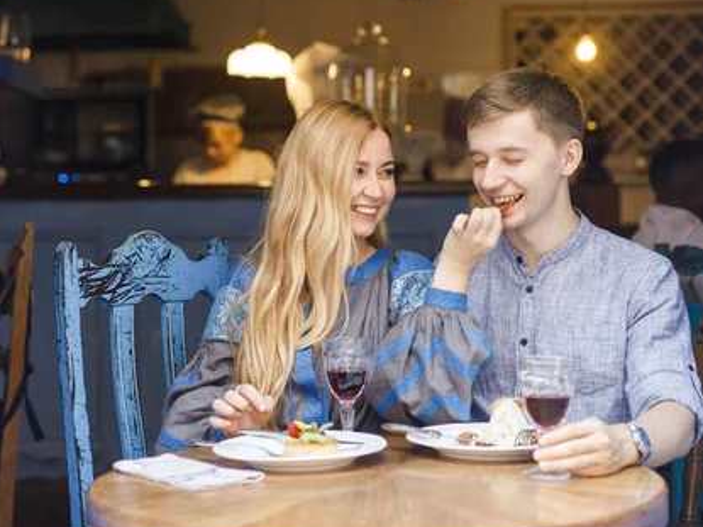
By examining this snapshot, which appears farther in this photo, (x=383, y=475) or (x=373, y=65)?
(x=373, y=65)

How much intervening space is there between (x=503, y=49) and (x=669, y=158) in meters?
3.44

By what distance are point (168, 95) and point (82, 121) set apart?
47cm

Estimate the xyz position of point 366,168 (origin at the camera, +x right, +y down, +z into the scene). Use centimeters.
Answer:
(2, -14, 199)

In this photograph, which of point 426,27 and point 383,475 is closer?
point 383,475

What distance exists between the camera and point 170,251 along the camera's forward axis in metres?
2.06

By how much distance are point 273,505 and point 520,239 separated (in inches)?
29.8

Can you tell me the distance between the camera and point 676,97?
6.72m

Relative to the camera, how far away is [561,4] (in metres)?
6.75

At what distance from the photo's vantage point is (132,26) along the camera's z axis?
19.9 feet

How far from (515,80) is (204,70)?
16.5ft

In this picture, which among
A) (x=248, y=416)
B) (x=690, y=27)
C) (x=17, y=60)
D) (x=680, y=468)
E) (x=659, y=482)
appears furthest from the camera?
(x=690, y=27)

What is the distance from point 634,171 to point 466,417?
5.13m

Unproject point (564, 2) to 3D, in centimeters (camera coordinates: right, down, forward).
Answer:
(111, -136, 676)

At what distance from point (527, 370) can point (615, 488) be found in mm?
159

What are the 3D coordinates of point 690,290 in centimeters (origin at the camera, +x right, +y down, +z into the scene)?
(76, 6, 293)

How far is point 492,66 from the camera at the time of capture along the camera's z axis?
6798 millimetres

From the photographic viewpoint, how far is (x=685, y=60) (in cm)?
666

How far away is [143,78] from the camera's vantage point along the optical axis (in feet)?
22.5

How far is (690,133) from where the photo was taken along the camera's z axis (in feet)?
21.8

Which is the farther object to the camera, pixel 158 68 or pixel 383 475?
pixel 158 68

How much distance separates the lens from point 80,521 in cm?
187

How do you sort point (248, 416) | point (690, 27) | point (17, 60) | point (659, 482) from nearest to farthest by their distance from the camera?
point (659, 482) < point (248, 416) < point (17, 60) < point (690, 27)
